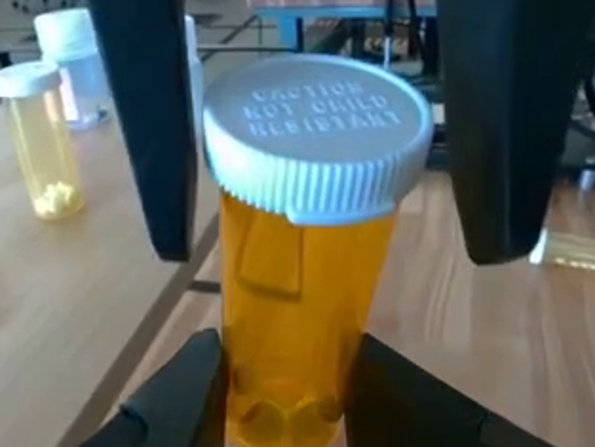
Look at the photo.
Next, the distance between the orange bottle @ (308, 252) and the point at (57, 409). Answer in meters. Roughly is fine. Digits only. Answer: 0.12
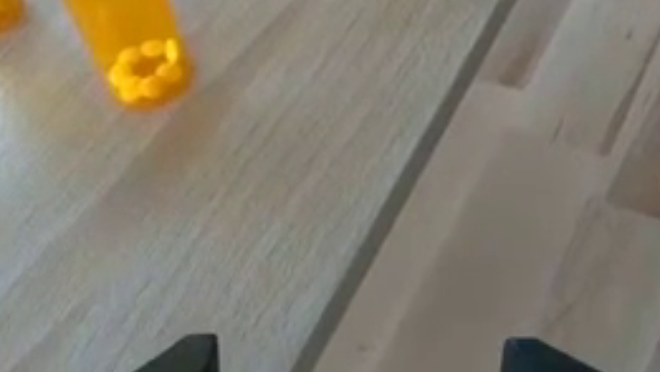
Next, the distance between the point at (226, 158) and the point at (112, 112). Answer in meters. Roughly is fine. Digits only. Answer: 0.04
